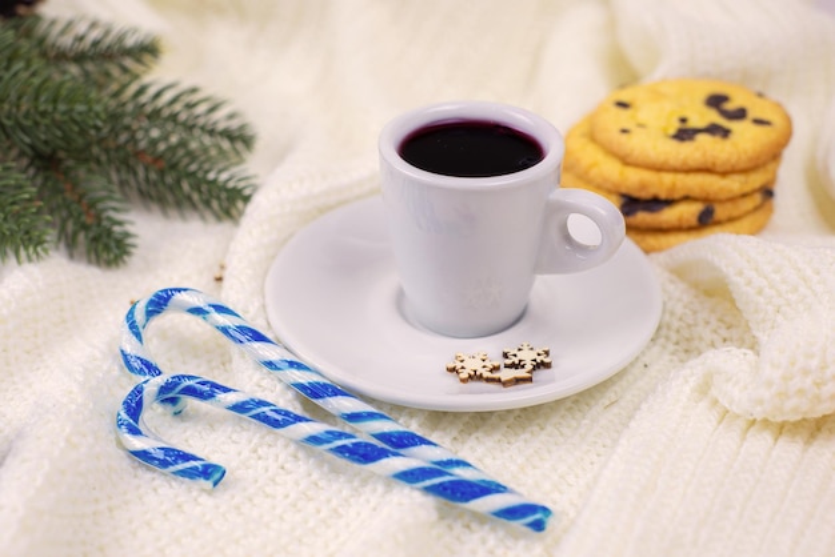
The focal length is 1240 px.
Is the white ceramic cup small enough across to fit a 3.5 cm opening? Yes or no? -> no
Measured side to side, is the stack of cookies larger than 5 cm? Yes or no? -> yes
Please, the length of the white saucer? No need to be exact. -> 12 cm
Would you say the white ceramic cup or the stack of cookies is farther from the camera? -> the stack of cookies
